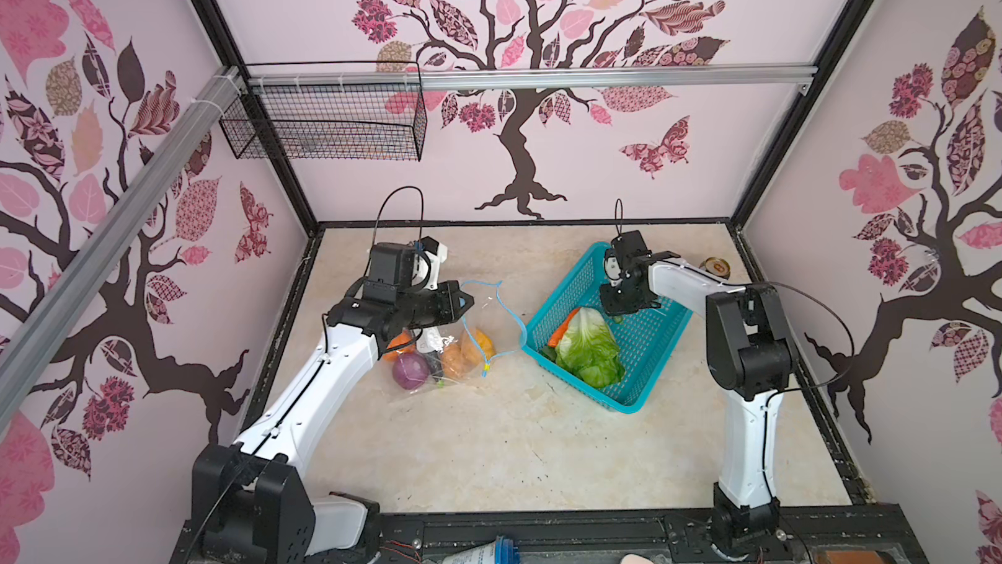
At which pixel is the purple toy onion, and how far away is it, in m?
(410, 369), 0.898 m
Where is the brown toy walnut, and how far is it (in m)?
(452, 357), 0.914 m
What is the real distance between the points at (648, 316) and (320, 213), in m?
0.916
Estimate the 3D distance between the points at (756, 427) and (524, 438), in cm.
42.4
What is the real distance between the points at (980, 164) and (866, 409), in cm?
47.5
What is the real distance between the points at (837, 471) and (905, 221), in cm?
46.5
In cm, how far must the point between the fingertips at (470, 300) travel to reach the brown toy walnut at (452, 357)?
16.2
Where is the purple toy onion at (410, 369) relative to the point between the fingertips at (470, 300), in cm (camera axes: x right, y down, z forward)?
-12.8, 14.4, 8.0
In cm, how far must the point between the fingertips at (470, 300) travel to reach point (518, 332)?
11.9
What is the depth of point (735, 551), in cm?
70.2
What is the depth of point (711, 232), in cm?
120.3
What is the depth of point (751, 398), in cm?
58.6
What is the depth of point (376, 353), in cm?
57.4
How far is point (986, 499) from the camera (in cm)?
64.4
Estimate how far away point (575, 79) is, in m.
0.943
